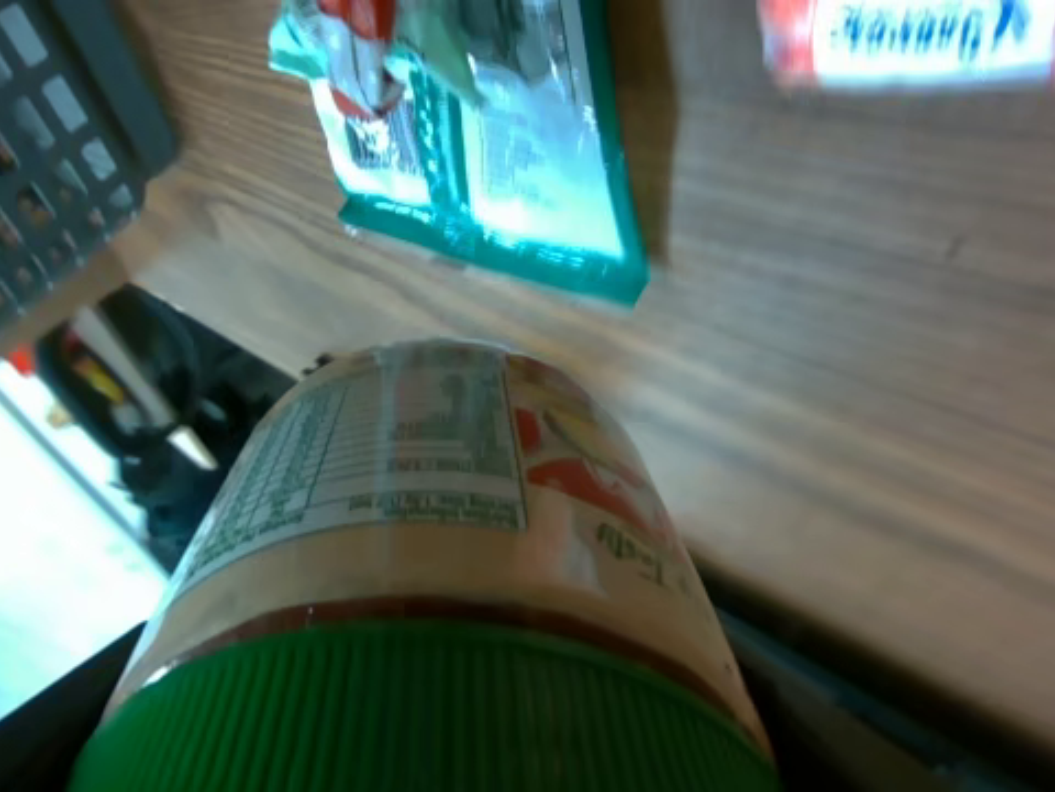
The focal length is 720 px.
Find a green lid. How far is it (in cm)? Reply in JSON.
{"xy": [354, 705], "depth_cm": 5.6}
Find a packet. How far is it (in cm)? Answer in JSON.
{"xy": [462, 84], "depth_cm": 20.6}
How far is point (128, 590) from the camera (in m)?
2.896
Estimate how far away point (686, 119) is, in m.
0.192
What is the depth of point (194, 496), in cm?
239.1
